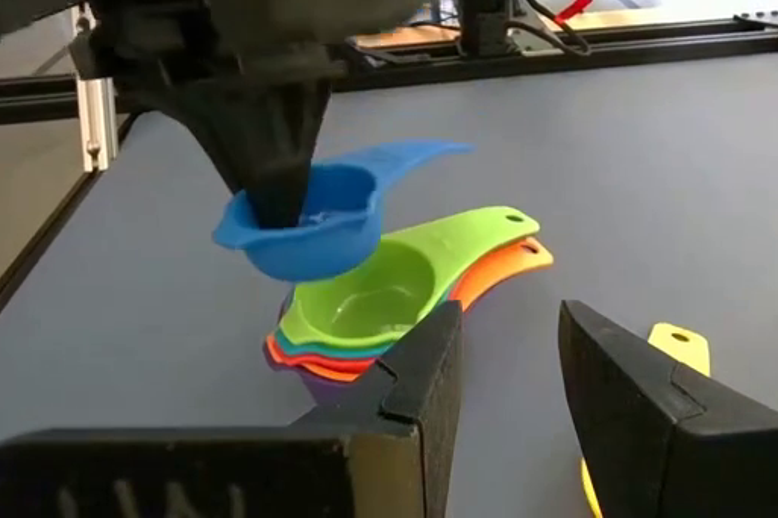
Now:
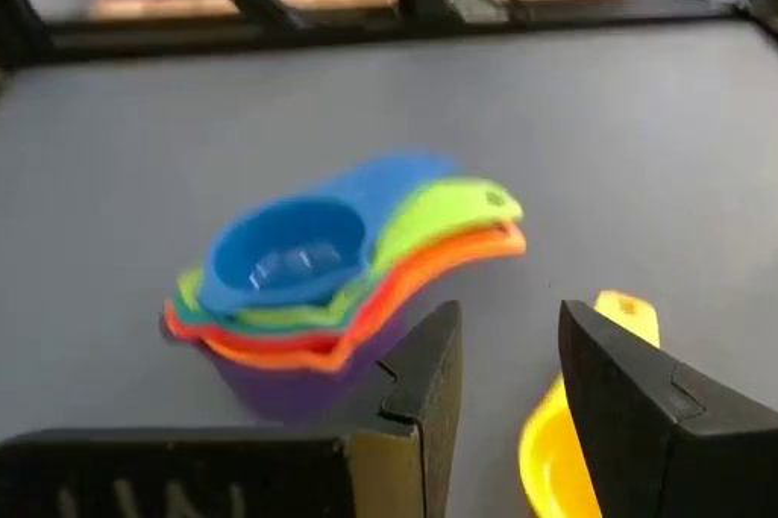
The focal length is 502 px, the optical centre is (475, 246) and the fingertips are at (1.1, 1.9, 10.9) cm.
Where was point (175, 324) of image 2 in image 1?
[279, 355]
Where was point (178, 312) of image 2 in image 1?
[281, 345]
